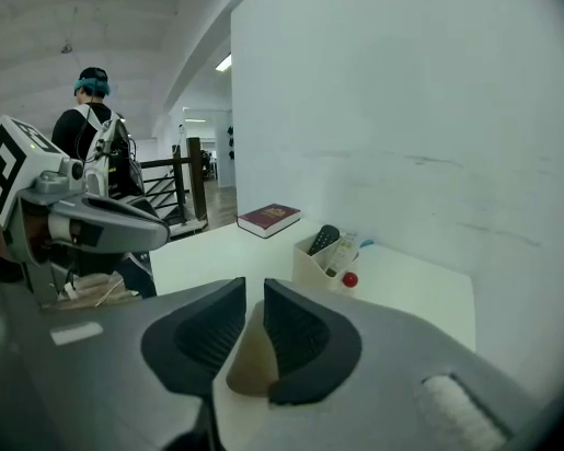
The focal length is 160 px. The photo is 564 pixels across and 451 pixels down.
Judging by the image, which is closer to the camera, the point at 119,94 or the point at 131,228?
the point at 131,228

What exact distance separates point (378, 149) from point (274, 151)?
1.503 feet

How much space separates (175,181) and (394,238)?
7.561 feet

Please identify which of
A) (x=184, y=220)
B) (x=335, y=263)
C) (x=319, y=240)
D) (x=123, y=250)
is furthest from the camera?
(x=184, y=220)

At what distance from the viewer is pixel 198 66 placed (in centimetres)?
118.1

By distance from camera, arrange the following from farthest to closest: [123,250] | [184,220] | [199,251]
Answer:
[184,220], [199,251], [123,250]

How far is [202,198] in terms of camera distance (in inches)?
78.87

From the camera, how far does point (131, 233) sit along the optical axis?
3.91 inches

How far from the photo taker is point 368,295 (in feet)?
1.14

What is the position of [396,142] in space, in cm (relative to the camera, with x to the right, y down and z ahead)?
(33.3, -21.9, 39.5)

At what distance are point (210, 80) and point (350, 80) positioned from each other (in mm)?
4388

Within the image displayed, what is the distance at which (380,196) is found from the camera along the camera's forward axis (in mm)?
480

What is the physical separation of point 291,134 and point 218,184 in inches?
171.99

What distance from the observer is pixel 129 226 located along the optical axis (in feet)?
0.32

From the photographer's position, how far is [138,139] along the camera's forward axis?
3.26 meters

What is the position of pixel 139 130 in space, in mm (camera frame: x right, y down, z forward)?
(-3995, -2616, 3155)

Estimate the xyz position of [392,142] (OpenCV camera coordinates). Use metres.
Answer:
(0.324, -0.222, 0.403)

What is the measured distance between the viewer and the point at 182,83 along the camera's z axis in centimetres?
150.7

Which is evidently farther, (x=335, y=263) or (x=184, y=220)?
(x=184, y=220)

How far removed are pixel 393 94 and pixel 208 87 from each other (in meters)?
4.54

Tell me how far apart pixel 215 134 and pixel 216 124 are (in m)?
0.27

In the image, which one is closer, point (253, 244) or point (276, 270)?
point (276, 270)

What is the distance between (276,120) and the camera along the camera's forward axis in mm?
663
